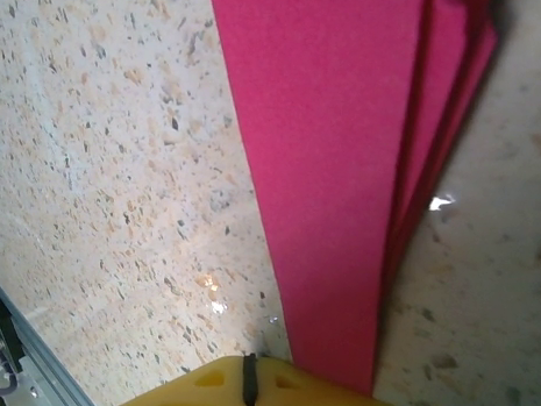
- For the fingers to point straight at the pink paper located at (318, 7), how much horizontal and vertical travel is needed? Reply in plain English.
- 0.3 in right and 2.8 in up, then it's aligned.
